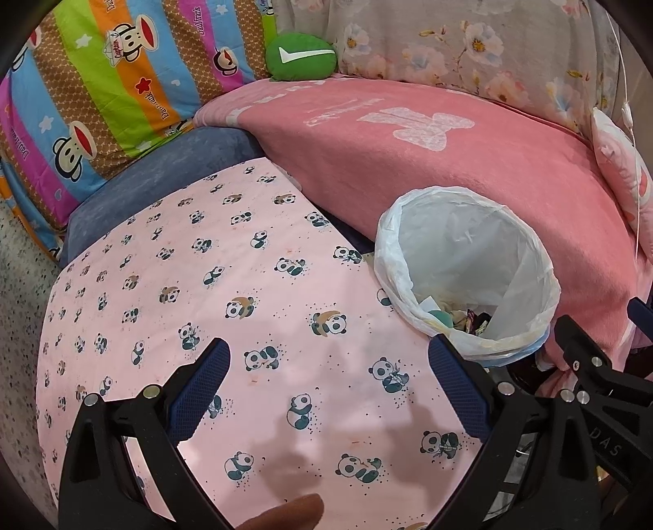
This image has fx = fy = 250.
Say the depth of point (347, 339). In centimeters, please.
23.4 centimeters from the camera.
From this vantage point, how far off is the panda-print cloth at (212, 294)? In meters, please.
Estimated at 0.284 meters.
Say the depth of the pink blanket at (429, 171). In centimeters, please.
Approximately 38.0 centimeters.
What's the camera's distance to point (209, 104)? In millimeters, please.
The depth is 836 millimeters.
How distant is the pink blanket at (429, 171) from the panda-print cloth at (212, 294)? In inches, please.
Looks like 14.9 inches.
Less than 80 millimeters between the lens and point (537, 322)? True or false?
False
